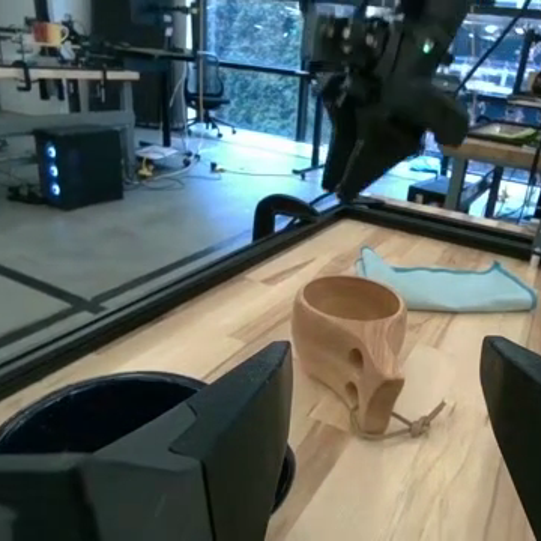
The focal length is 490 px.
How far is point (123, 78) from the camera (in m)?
3.250
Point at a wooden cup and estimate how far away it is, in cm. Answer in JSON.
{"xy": [367, 332], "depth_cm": 35.0}
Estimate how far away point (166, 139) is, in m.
4.122
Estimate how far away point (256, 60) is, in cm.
454.5
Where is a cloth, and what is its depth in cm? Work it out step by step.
Pixel: (436, 290)
Edge pixels: (359, 275), (535, 296)
Apparent span = √((535 − 359)² + (296 − 275)²) = 177 px
Actual span ≈ 20.7 cm
Distance from the camera = focal length × actual span ÷ apparent span = 490 × 20.7 ÷ 177 = 57.3 cm
